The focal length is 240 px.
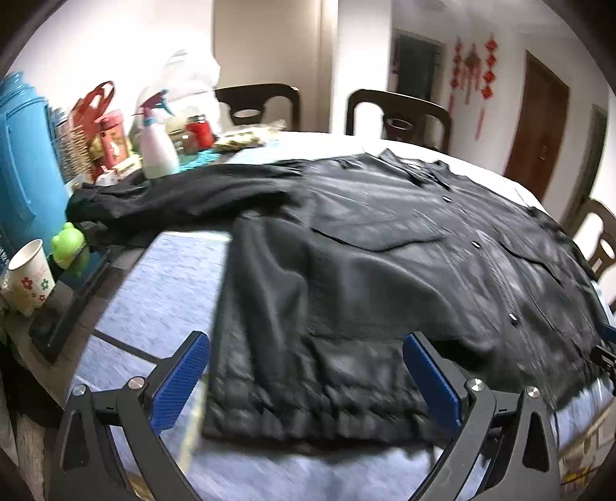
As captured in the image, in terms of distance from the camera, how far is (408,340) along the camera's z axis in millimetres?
101

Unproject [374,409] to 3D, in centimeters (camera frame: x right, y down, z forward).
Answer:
(4.0, 8.3, 11.3)

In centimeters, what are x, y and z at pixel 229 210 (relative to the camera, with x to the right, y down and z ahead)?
(-8.6, -6.1, 25.7)

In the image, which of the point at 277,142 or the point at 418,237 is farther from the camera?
the point at 277,142

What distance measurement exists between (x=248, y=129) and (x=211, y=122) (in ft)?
0.461

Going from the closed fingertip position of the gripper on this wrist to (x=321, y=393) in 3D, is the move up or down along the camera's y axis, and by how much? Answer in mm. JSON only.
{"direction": "down", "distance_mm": 40}

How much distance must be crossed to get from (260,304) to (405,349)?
99 millimetres

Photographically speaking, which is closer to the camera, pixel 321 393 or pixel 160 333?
pixel 321 393

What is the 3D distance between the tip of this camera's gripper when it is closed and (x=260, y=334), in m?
0.034

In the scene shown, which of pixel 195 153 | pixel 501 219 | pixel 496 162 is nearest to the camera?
pixel 501 219

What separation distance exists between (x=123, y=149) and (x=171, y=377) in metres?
0.566

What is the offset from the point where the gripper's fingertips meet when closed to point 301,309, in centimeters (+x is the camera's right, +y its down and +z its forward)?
(-0.2, -0.2, 3.8)

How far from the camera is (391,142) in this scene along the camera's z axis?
629 millimetres

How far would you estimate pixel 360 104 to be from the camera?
673 millimetres

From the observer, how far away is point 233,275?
7.43 inches

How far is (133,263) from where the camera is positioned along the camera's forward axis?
0.224 meters

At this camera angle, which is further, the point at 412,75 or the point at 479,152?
the point at 412,75

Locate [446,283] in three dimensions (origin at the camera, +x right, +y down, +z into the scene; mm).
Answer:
(130, 18, 189)

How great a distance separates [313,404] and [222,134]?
0.683 meters

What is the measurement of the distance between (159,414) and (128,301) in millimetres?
160

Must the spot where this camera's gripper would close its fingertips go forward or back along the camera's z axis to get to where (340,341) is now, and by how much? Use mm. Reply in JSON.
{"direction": "forward", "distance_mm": 22}

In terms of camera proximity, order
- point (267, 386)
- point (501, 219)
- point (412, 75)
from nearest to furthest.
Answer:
point (267, 386)
point (501, 219)
point (412, 75)

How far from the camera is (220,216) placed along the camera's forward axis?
258mm

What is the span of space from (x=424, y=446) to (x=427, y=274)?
147 mm

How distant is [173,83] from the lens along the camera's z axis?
0.458 metres

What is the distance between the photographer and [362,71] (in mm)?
1417

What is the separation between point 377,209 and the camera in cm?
30.5
